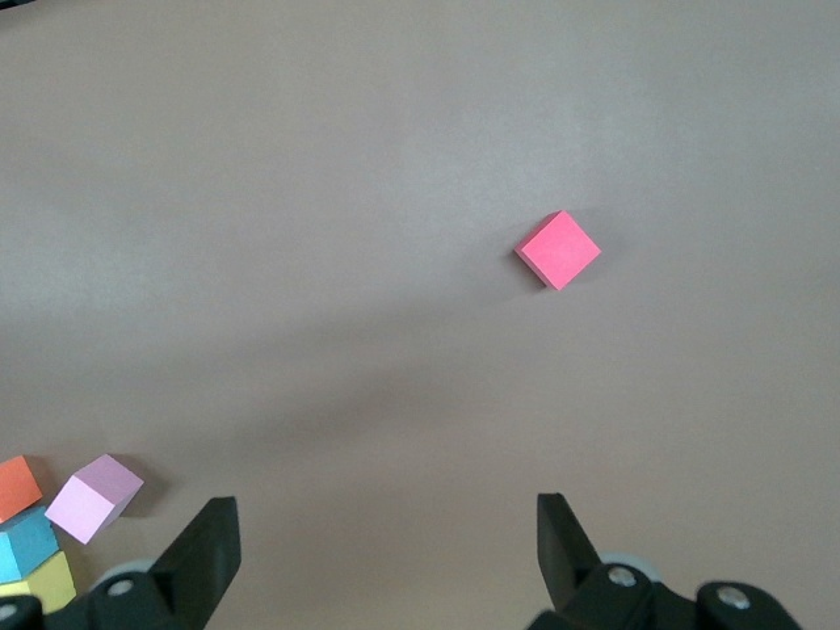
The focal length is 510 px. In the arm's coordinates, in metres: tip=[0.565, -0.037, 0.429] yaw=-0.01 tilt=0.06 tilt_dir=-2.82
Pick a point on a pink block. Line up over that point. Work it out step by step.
Pink block: pixel (558, 248)
Where the gripper would land: (430, 318)
Error right in the image ≈ 0.134 m
Error up in the image ≈ 0.079 m
Image right, in the arm's axes = (cos(yaw), sin(yaw)) = (cos(-0.01), sin(-0.01)) = (1.000, -0.010)
Image up, in the arm's axes = (-sin(yaw), cos(yaw)) = (0.010, 1.000)
Move = error right × image right + error up × image up = 0.134 × (1.000, -0.010) + 0.079 × (0.010, 1.000) = (0.135, 0.078) m
Target = tip + move = (0.565, -0.037) + (0.135, 0.078) = (0.700, 0.041) m
Length of the move = √(0.135² + 0.078²) = 0.156 m
Lined up before the move (within 0.02 m)? 0.156 ≥ 0.02, so no
